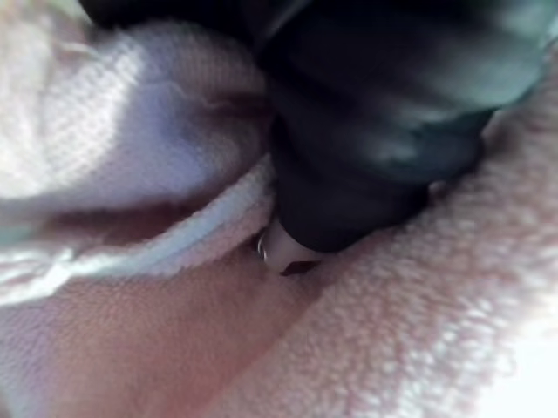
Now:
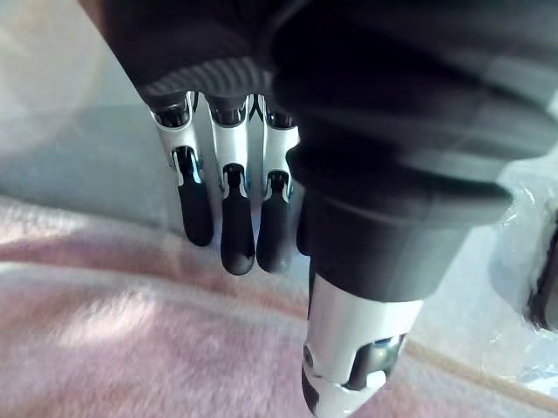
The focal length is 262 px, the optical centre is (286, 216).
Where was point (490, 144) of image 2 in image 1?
moved
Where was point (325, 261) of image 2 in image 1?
on the gripper
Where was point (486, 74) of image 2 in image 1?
moved
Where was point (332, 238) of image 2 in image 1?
on the gripper
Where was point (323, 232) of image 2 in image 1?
on the gripper
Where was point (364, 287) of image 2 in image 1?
on the gripper
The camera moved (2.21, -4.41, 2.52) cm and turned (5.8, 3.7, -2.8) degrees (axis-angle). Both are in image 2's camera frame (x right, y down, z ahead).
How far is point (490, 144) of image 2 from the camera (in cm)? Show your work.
In image 1: it moved, so can't triangulate
Estimated depth ~ 5.0 cm
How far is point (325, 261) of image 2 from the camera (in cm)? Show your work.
In image 1: it moves with the camera, so can't triangulate
Estimated depth ~ 7.3 cm
